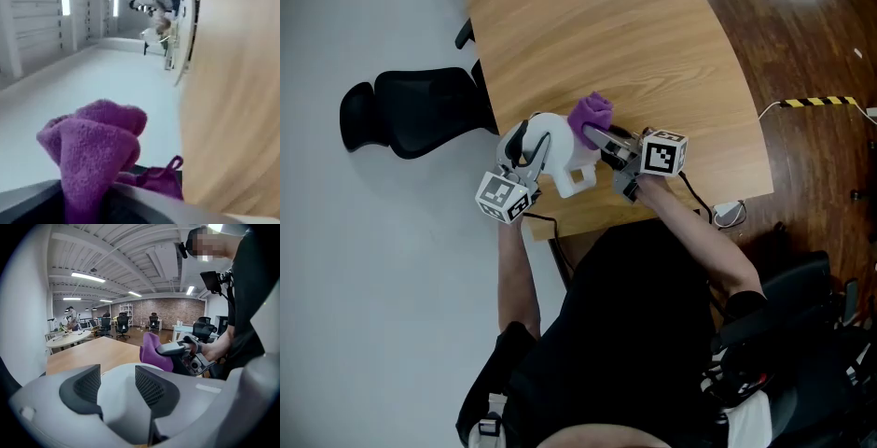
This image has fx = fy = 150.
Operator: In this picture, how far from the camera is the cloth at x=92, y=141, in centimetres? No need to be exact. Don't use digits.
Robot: eight centimetres
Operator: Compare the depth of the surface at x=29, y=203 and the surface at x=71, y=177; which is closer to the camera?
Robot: the surface at x=29, y=203
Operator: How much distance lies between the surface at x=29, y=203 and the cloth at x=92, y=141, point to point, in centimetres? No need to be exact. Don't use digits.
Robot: five centimetres
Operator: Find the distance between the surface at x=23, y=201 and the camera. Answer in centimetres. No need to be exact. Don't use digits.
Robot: five centimetres
